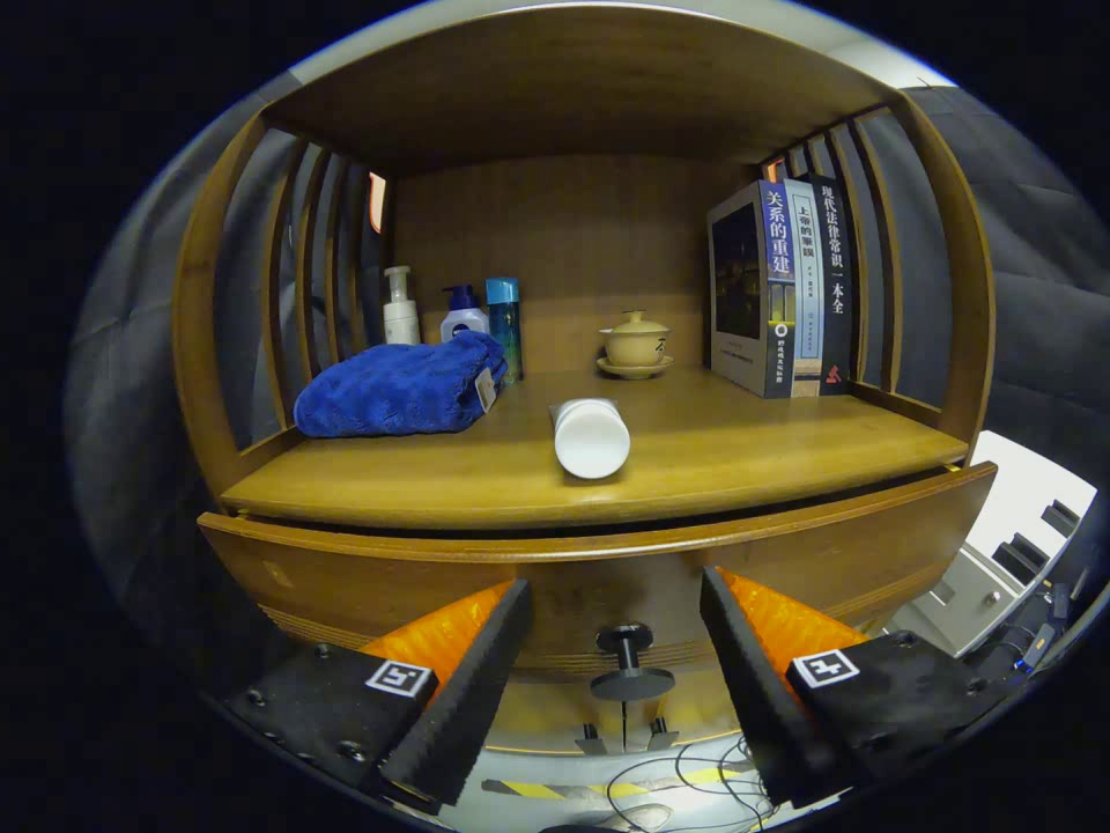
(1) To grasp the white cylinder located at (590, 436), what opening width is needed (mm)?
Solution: Approximately 38 millimetres.
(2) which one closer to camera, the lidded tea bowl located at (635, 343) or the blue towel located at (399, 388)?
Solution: The blue towel.
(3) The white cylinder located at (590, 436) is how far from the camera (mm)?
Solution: Approximately 188 millimetres.
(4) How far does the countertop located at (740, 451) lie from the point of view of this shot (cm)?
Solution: Approximately 22.4 centimetres.
